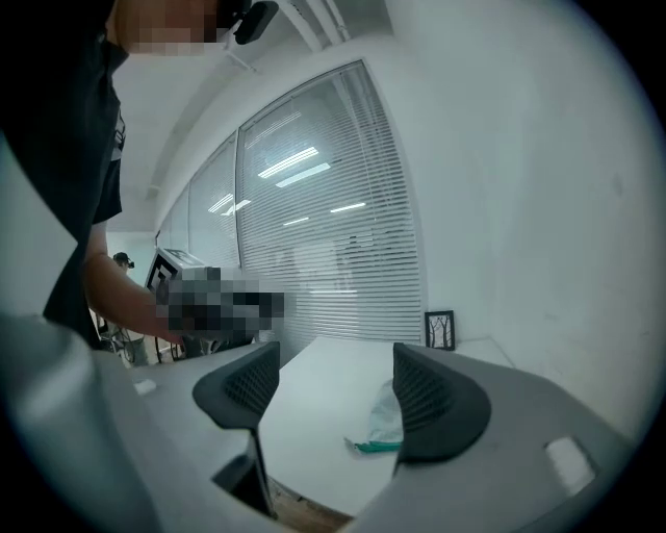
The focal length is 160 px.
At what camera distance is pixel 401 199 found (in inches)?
23.32

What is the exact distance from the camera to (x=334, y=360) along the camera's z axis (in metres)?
0.58

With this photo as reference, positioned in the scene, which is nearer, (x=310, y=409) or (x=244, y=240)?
(x=310, y=409)

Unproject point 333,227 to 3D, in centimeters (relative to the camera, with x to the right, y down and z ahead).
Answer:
(0.4, -17.8, 73.4)

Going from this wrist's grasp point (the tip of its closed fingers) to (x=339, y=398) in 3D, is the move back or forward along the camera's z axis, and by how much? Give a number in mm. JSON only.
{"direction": "forward", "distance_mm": 271}

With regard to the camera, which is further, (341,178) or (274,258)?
(274,258)

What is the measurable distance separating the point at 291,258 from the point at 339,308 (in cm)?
37.5

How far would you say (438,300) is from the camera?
0.55m

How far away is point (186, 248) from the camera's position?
150.3 cm

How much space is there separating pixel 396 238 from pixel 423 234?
106mm

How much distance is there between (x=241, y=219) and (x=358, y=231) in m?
0.85

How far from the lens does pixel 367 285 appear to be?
693 millimetres

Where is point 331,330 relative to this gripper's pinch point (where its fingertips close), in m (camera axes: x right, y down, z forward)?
(0.000, 0.293, 0.682)

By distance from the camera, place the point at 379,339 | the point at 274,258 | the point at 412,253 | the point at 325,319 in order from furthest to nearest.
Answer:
the point at 274,258 > the point at 325,319 > the point at 379,339 > the point at 412,253

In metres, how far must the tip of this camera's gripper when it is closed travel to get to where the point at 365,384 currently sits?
0.47

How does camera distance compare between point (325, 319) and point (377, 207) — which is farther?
point (325, 319)

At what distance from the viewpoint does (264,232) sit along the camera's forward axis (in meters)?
0.92

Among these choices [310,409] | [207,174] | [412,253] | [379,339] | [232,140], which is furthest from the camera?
[207,174]

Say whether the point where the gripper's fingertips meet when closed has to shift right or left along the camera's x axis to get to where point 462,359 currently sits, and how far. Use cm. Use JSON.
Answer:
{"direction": "right", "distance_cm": 6.7}

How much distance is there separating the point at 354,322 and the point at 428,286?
0.38 meters

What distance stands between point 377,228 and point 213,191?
4.894 feet

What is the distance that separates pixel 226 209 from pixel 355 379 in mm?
1395

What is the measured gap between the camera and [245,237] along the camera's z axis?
1004mm

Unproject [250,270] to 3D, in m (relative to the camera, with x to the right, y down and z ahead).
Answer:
(-0.572, 0.037, 1.016)

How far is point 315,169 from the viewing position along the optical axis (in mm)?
741

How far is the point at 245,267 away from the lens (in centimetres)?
103.5

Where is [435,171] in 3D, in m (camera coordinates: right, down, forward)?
(0.409, -0.373, 0.505)
